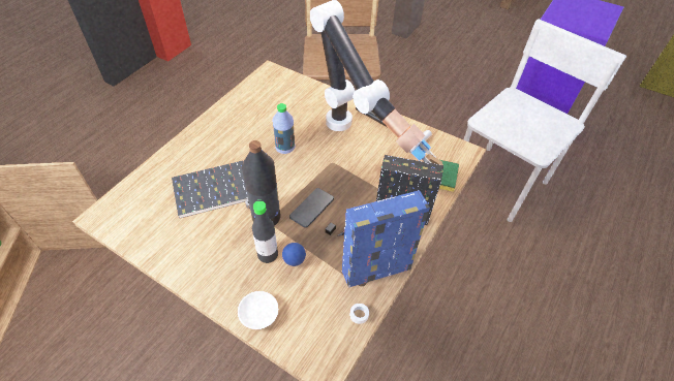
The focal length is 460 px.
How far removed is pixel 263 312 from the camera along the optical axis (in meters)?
1.200

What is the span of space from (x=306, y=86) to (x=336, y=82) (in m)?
0.316

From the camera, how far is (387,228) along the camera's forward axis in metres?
1.086

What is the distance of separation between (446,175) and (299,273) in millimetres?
578

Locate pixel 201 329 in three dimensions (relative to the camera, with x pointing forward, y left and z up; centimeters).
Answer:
(208.9, 63.1, -64.8)

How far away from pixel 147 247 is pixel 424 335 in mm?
1338

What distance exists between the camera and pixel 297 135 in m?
1.634

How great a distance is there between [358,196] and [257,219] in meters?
0.408

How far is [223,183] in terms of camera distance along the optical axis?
4.804 ft

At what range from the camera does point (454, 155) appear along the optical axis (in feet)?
5.218

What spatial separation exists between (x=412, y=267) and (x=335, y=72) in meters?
0.672

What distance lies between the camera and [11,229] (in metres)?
2.149

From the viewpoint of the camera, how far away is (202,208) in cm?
139.9

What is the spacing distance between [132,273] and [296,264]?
137.5 cm

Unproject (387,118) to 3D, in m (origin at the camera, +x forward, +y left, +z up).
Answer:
(1.318, -0.142, 0.205)

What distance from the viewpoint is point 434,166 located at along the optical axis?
127.0 cm

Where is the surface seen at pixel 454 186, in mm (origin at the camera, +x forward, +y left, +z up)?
(1469, -370, 13)

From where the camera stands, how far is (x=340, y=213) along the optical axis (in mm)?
1420
